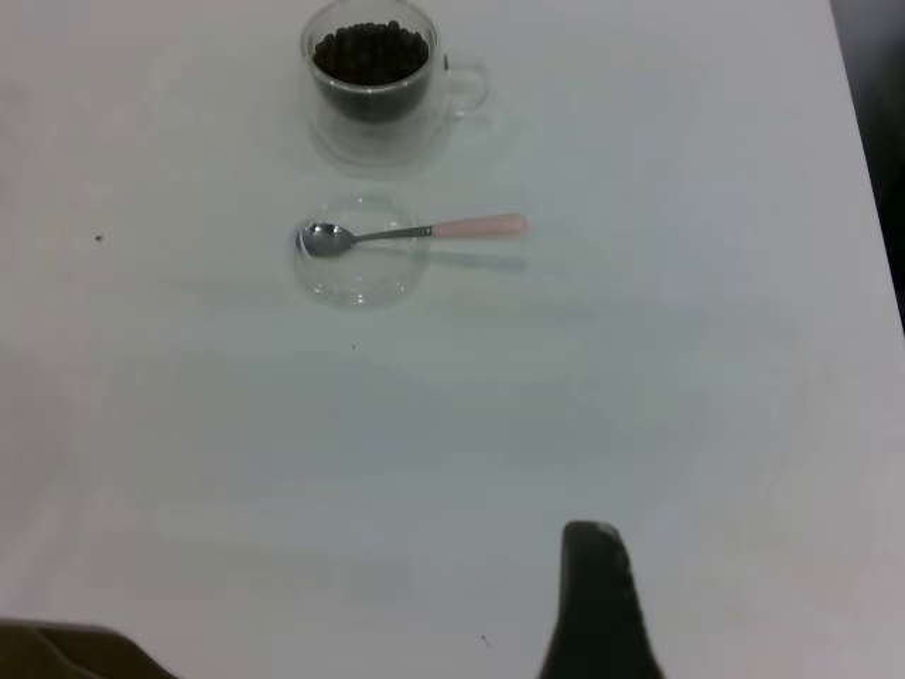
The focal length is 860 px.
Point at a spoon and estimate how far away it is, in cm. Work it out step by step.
Pixel: (325, 239)
Endpoints: (297, 240), (523, 230)
Size in pixels = √((523 − 297)² + (240 − 230)²) = 226 px
True size ≈ 14.9 cm
Depth = focal length × true size ÷ size in pixels = 860 × 14.9 ÷ 226 = 56.7 cm
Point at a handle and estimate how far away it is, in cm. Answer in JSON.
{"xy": [504, 225], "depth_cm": 51.1}
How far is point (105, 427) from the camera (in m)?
0.50
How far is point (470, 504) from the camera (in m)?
0.48
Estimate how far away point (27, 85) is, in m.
0.63
